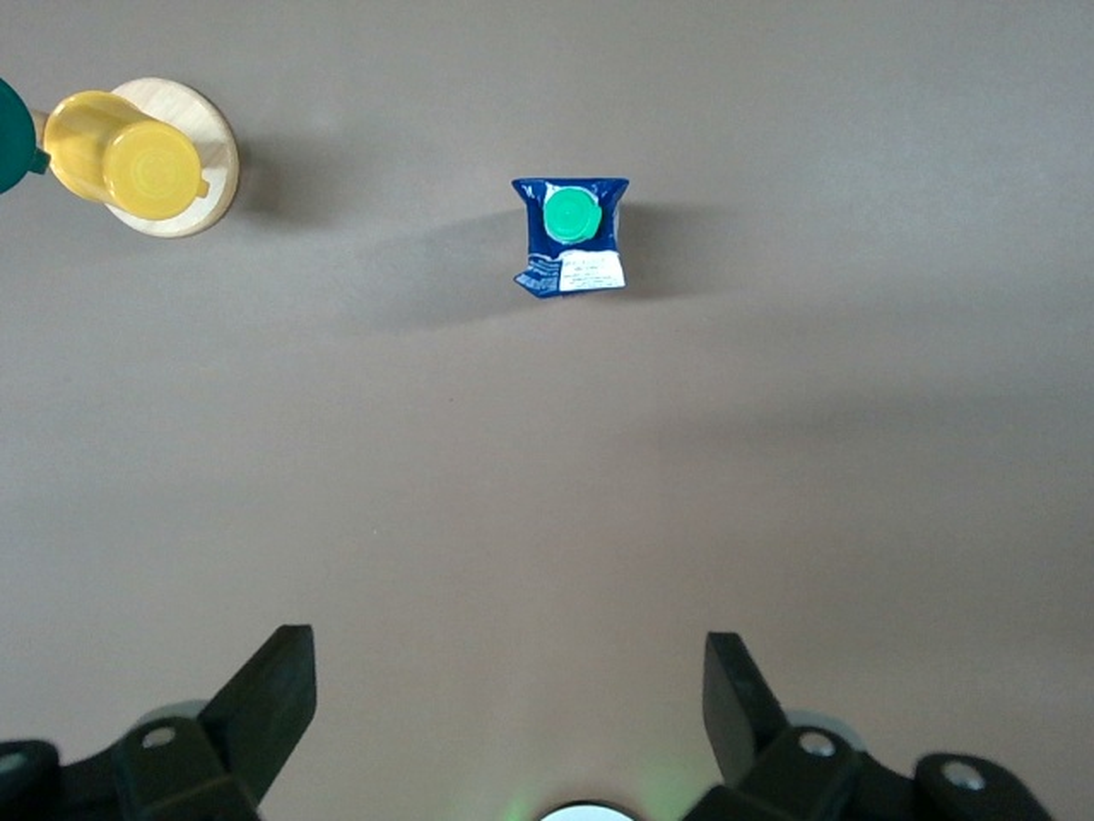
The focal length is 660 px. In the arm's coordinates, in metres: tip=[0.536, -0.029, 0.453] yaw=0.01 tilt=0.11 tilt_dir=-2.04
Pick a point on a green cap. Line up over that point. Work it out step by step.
Green cap: pixel (571, 212)
Spot straight below the gripper: (565, 395)
Error right in the image ≈ 0.011 m
Error up in the image ≈ 0.139 m
Image right, in the arm's axes = (cos(yaw), sin(yaw)) = (cos(0.01), sin(0.01)) = (1.000, 0.010)
Image up, in the arm's axes = (-sin(yaw), cos(yaw)) = (-0.010, 1.000)
Move = error right · image right + error up · image up = 0.011 · (1.000, 0.010) + 0.139 · (-0.010, 1.000) = (0.010, 0.139) m
New position = tip + move = (0.536, -0.029) + (0.010, 0.139) = (0.546, 0.110) m
Distance to move = √(0.010² + 0.139²) = 0.139 m
Lined up before moving (within 0.02 m)? 0.139 ≥ 0.02, so no
